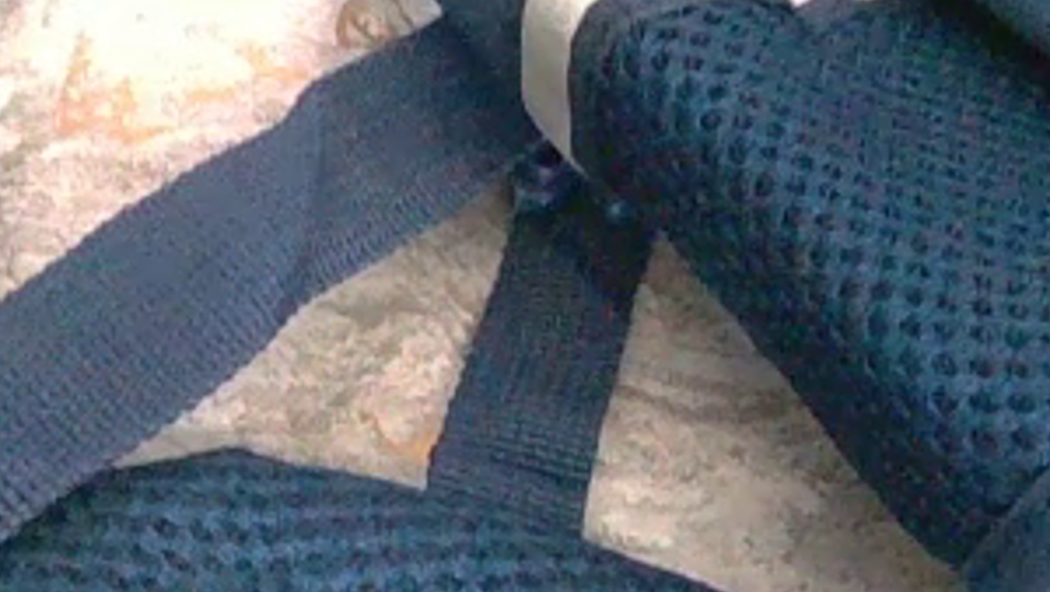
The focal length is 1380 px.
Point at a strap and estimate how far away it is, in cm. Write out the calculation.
Location: (516, 453)
Edges: (485, 318), (619, 356)
Size in the image = √((619 - 485)² + (356 - 318)²) = 139 px
Actual size ≈ 1.8 cm
Distance from the camera = focal length × actual size / size in the image = 1380 × 1.8 / 139 = 17.9 cm
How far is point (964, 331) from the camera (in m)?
0.132
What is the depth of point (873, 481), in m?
0.140
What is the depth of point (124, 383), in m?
0.147
